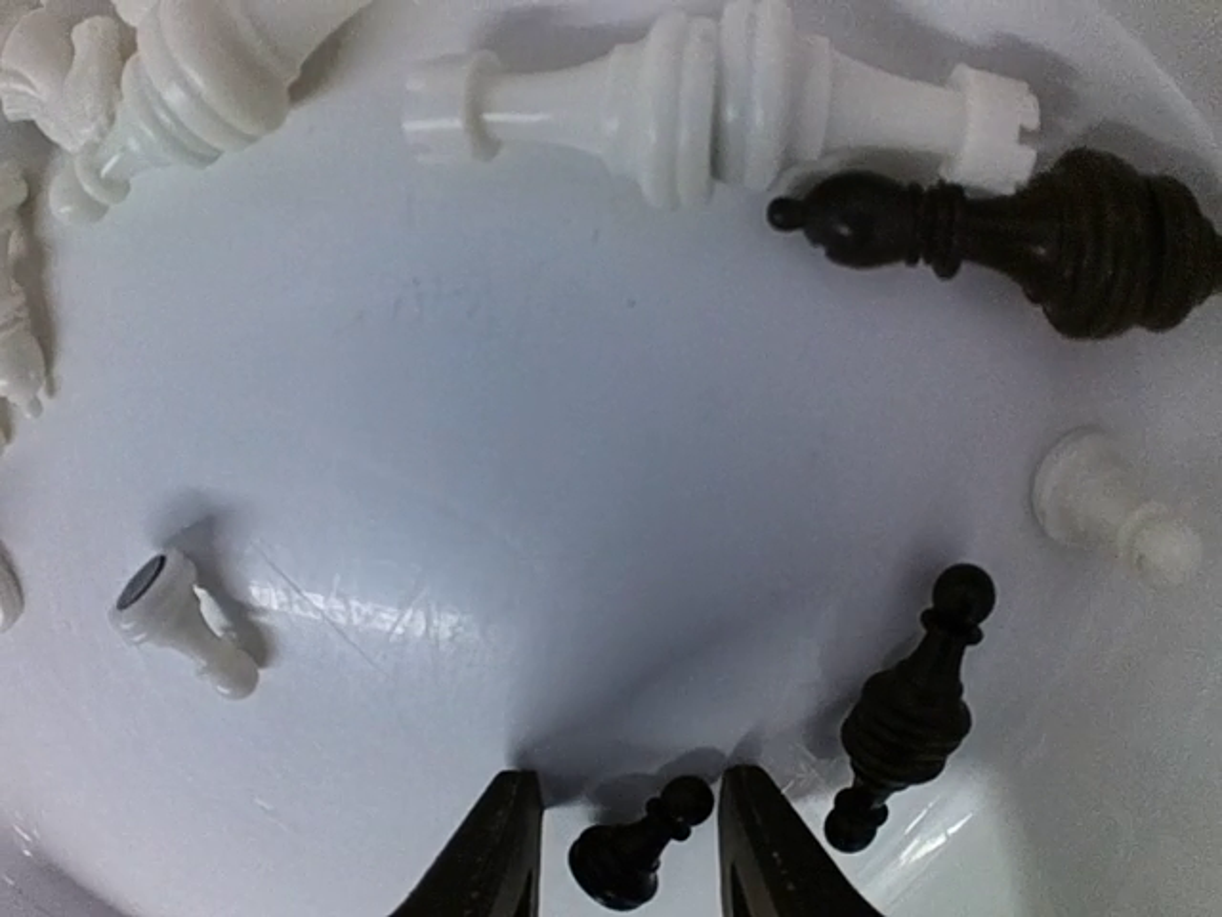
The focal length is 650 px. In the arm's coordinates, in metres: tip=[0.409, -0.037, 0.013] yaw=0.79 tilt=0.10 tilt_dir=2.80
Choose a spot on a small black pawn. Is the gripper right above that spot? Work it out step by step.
Small black pawn: pixel (613, 858)
Going straight down, the gripper lands at: (631, 800)
Error right in the image ≈ -0.003 m
Error up in the image ≈ -0.007 m
Image right, in the arm's axes = (cos(yaw), sin(yaw)) = (cos(0.79), sin(0.79)) = (0.704, 0.710)
Image up, in the arm's axes = (-sin(yaw), cos(yaw)) = (-0.710, 0.704)
Move = error right * image right + error up * image up = -0.003 * (0.704, 0.710) + (-0.007) * (-0.710, 0.704) = (0.003, -0.007) m
Goal = tip + move = (0.409, -0.037) + (0.003, -0.007) = (0.412, -0.044) m
Length of the move = sqrt(0.003^2 + (-0.007)^2) = 0.008 m
Lined up (within 0.02 m)? 0.008 < 0.02, so yes
